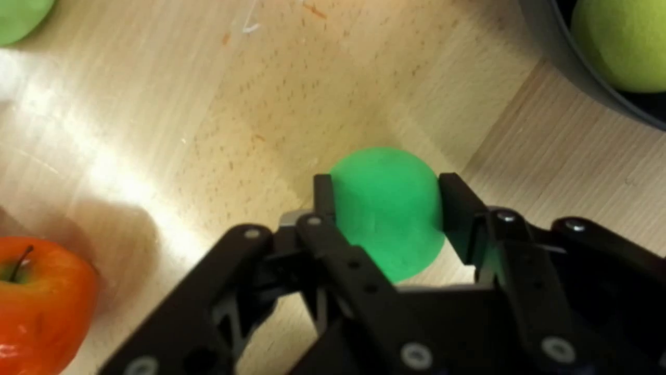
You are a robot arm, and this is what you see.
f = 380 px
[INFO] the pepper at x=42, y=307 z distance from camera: 17.6 cm
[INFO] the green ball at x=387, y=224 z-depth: 15.3 cm
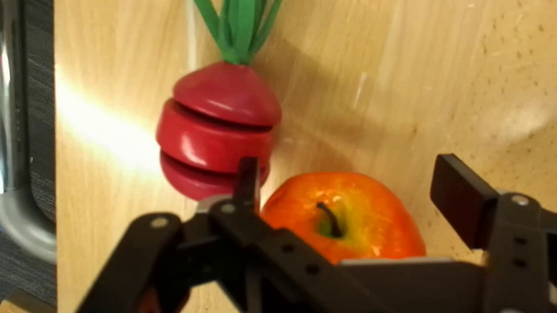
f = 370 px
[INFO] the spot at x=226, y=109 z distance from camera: 14.9 cm
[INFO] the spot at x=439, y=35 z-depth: 17.5 cm
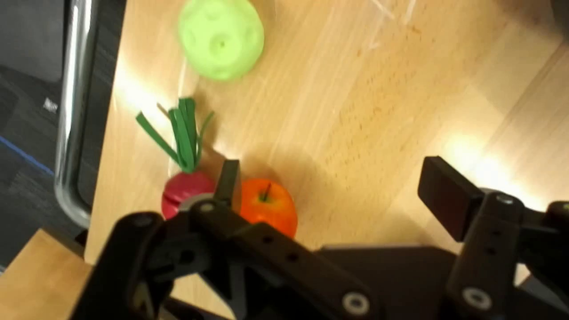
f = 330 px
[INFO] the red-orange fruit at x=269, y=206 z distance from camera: 28.1 cm
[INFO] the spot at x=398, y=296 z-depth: 7.5 cm
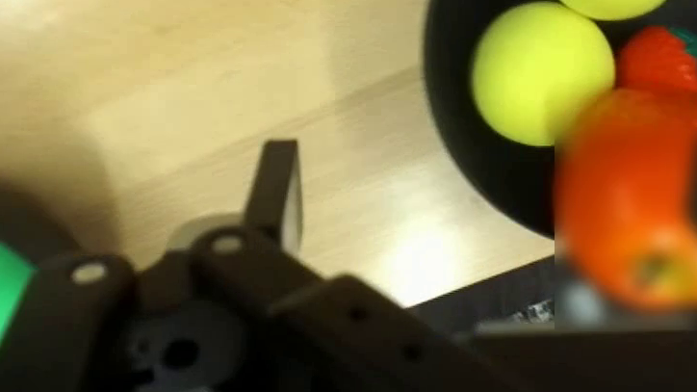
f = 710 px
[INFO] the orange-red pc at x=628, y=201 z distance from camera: 23.7 cm
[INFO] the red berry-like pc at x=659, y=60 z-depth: 27.5 cm
